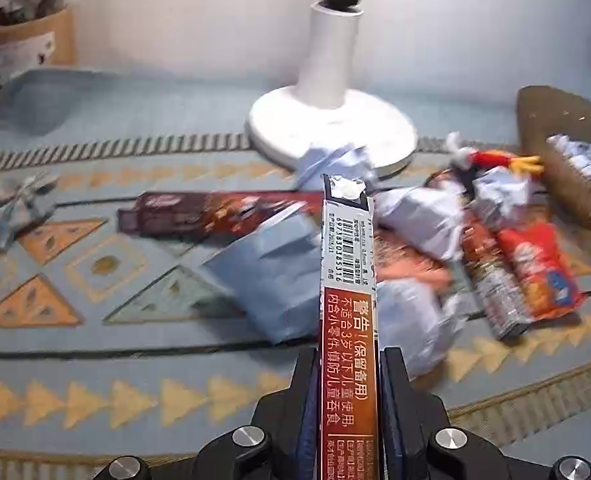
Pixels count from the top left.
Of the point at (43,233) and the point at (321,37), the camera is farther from the point at (321,37).
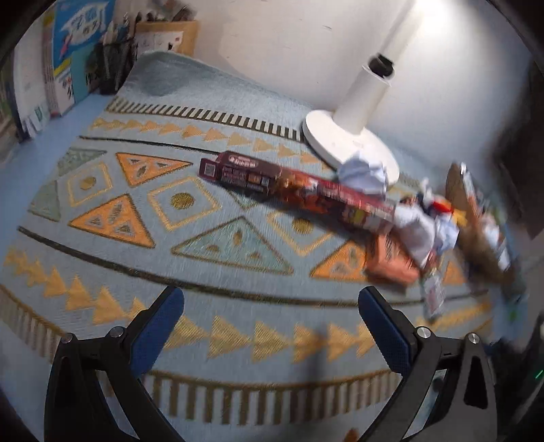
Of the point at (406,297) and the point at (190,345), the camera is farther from the point at (406,297).
